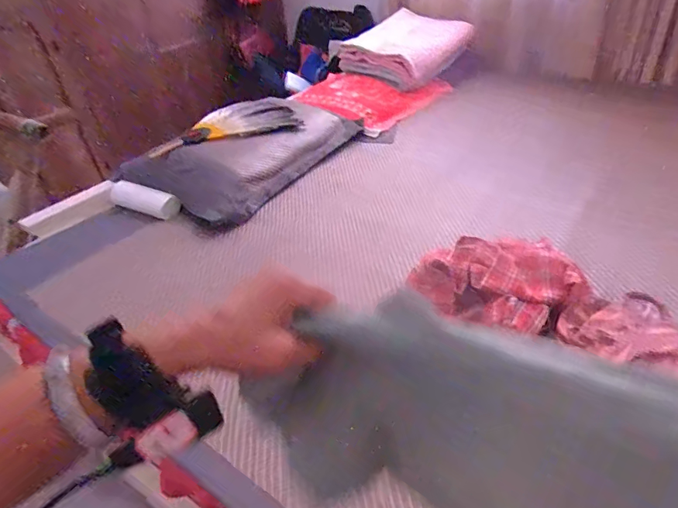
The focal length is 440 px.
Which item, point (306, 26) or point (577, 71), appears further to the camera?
point (306, 26)

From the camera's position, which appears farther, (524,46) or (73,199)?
(524,46)

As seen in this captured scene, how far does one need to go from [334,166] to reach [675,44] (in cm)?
125.0

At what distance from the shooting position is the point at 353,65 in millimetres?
1638

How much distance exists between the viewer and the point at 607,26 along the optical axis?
1.57 m

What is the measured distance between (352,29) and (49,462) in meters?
2.41

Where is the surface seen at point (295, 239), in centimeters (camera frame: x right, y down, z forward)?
(-11.7, -3.9, 119.4)

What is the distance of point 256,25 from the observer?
251.4cm

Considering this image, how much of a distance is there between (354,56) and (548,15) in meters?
0.76

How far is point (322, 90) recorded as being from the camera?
161.1 centimetres

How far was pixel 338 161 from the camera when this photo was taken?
1265mm

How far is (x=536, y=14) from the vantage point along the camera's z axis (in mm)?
1713

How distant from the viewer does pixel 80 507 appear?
1.013 ft

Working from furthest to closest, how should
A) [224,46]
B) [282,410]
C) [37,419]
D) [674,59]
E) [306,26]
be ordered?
[224,46]
[306,26]
[674,59]
[282,410]
[37,419]

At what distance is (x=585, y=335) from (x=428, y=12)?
1.78 metres

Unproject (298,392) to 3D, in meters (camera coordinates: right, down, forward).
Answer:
(-0.034, 0.117, 0.377)

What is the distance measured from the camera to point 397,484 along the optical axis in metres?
0.43

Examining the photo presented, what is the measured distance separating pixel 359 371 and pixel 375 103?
1.30 metres

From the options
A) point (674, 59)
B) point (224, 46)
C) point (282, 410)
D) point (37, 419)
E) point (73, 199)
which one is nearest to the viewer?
point (37, 419)

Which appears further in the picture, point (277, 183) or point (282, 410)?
point (277, 183)

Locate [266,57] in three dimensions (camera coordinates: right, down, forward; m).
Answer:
(-0.430, -1.173, 2.653)

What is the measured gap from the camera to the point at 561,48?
66.81 inches

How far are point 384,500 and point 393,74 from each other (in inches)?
59.70
